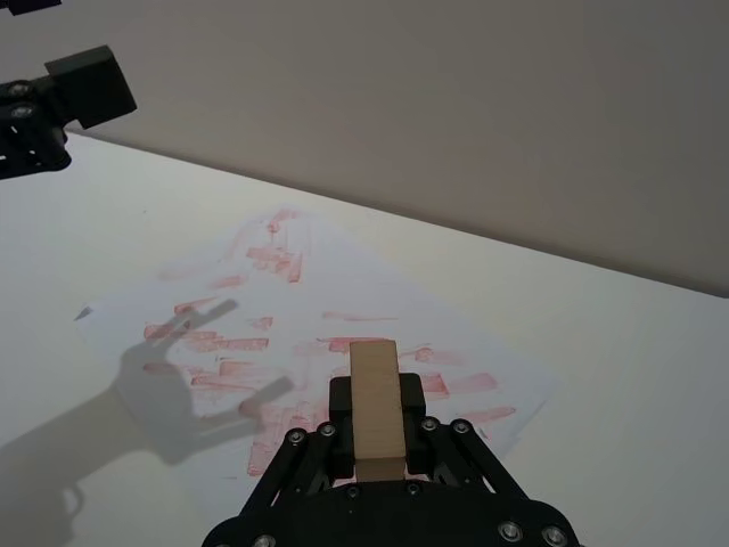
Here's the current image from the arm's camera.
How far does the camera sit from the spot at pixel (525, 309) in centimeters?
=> around 33.6 centimeters
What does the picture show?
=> A black gripper holds a wooden-looking block over white paper streaked with red marks.
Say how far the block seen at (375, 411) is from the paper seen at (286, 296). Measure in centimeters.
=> around 21.0 centimeters
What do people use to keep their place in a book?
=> A bookmark
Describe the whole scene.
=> A black robotic gripper holds a light brown block above a white surface with white paper on it. The paper is covered in smeared red marks, and a shadow falls across its left side. A plain grey wall is behind, and part of another black mechanical device shows at the upper left.
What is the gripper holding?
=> A light brown, wooden-looking block
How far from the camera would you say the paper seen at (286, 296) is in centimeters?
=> around 34.9 centimeters
